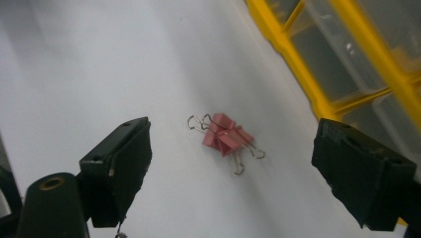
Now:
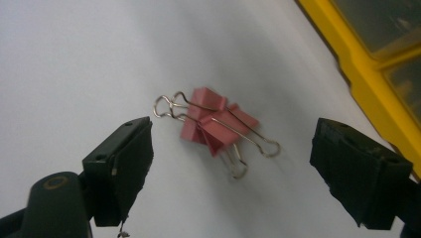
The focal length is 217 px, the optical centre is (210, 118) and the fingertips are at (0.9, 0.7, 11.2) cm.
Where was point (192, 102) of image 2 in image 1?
[214, 121]
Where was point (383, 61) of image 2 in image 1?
[338, 108]
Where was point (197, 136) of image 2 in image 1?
[213, 143]
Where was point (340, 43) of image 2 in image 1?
[311, 93]
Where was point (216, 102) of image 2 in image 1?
[228, 123]
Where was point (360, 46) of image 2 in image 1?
[324, 97]
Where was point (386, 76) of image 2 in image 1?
[339, 118]
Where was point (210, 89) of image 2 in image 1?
[224, 115]
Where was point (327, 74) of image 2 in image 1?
[303, 113]
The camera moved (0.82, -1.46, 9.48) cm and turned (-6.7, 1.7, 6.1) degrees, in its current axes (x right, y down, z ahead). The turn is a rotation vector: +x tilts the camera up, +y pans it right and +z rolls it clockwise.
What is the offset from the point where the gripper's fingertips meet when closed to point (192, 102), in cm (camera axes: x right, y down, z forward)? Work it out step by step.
Match in image 1: (214, 121)
Lens distortion: small, but the point shifts too little to triangulate reliably
Depth by eye ≈ 16.9 cm
Right of the camera = (x - centre x) * depth / focal length = (192 - 210) * 16.9 / 217 = -1.4 cm
Down from the camera = (y - centre y) * depth / focal length = (102 - 118) * 16.9 / 217 = -1.2 cm
From the fingertips = (right, down, depth) - fingertips = (-1.4, -1.2, 16.9) - (0.9, 0.7, 11.2) = (-2.3, -1.9, 5.7) cm
Between the fingers? no
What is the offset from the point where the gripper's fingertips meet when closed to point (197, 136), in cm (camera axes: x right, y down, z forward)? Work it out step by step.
Match in image 1: (213, 143)
Lens distortion: small
Corrected for the turn = (213, 143) rotated by (6.7, -1.7, -6.1) degrees = (208, 117)
Shift in y = 117 - 136 = -19 px
Pixels from centre = 117 - 118 = -1 px
Depth = (focal length * move down - pixels from centre * move ahead) / shift = (217 * (-1.46) - (-1) * 9.48) / (-19) = (-316.82 - (-9.48)) / (-19) = -307.34 / (-19) = 16.2 cm
Right of the camera = (x - centre x) * depth / focal length = (197 - 210) * 16.2 / 217 = -1.0 cm
Down from the camera = (y - centre y) * depth / focal length = (136 - 118) * 16.2 / 217 = 1.3 cm
From the fingertips = (right, down, depth) - fingertips = (-1.0, 1.3, 16.2) - (0.9, 0.7, 11.2) = (-1.9, 0.6, 5.0) cm
Between the fingers? no
